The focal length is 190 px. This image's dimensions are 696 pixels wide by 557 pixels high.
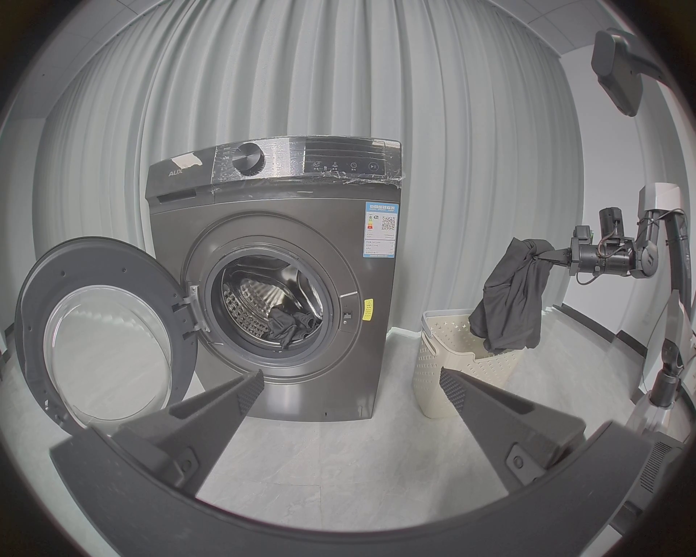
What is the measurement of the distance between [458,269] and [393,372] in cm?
68.0

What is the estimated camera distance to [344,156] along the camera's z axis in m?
0.310

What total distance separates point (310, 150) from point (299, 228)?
15.0 cm

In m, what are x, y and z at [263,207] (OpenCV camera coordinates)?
(-0.163, -0.135, 0.332)

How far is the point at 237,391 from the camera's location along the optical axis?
0.234ft

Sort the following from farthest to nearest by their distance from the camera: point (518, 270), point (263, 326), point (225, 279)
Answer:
point (263, 326) > point (225, 279) > point (518, 270)

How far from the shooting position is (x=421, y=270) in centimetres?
101.1

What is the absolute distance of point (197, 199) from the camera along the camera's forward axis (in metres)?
0.311

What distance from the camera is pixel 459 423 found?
53.1 centimetres

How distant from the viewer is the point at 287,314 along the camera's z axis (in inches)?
22.01

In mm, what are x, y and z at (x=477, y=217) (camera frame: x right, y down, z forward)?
(738, -340, 905)

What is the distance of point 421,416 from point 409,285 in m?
0.677

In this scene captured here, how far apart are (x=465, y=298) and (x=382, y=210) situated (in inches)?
40.08

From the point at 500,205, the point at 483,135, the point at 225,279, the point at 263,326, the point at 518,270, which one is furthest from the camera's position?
the point at 500,205

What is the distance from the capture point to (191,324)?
0.373 m

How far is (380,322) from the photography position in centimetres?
43.6

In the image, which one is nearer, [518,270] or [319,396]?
[518,270]

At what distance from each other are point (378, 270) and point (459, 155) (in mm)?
906

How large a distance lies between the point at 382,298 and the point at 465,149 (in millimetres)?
976

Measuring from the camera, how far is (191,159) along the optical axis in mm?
285

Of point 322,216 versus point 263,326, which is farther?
point 263,326

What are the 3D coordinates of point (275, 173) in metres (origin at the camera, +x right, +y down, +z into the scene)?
(-0.133, -0.191, 0.306)

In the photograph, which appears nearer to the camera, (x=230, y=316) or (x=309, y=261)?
(x=309, y=261)
